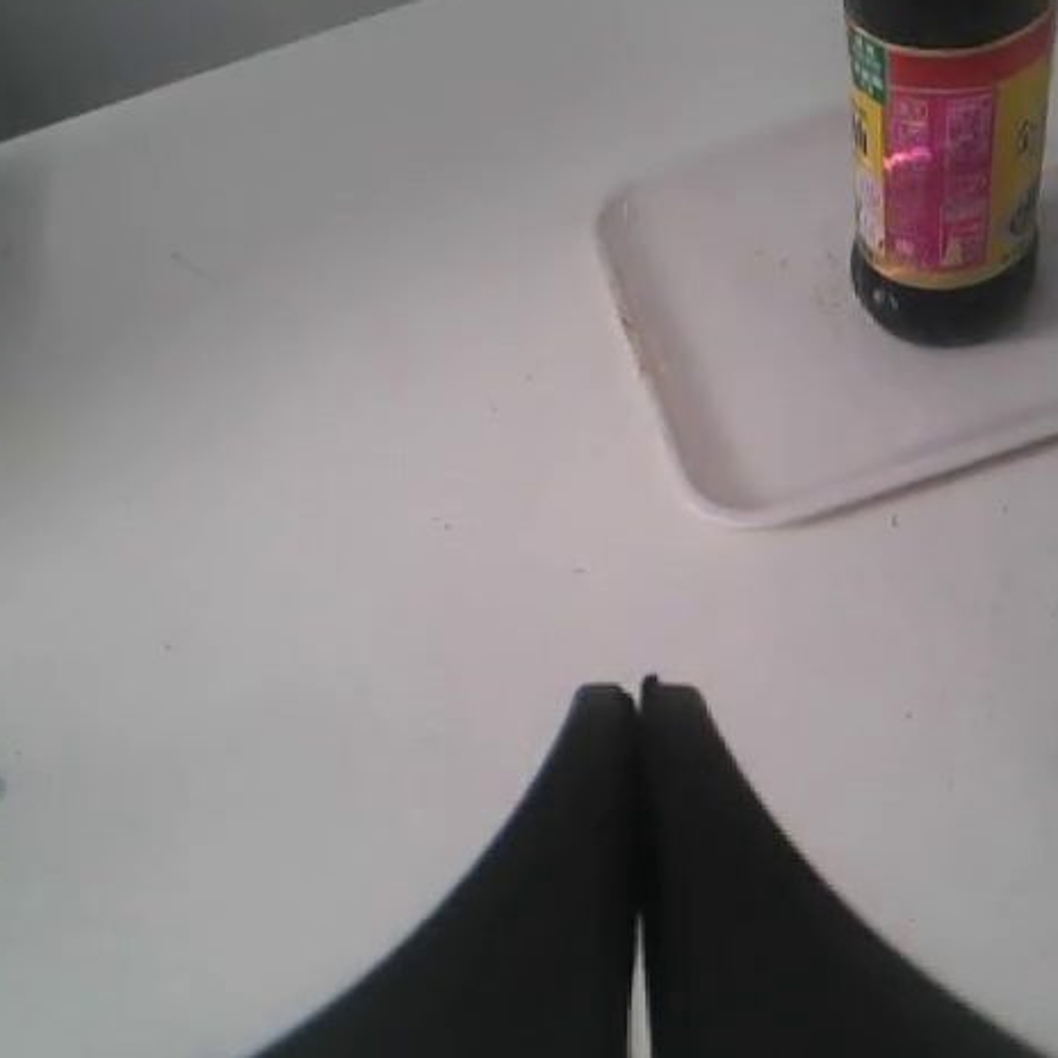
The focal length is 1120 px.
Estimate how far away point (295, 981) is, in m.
0.33
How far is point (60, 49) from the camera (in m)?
0.94
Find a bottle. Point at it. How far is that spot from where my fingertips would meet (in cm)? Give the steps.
Where the fingertips would meet: pixel (638, 766), depth ≈ 12.0 cm
Bottle: pixel (949, 44), depth ≈ 31.1 cm
Forward = object depth − fingertip depth = 31.1 − 12.0 = 19.1 cm
Right of the fingertips ≈ 8.8 cm
Down from the fingertips ≈ -14.8 cm
Total distance = √(forward² + right² + down²) = √(19.1² + 8.8² + (-14.8)²) = 25.7 cm
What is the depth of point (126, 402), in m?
0.50
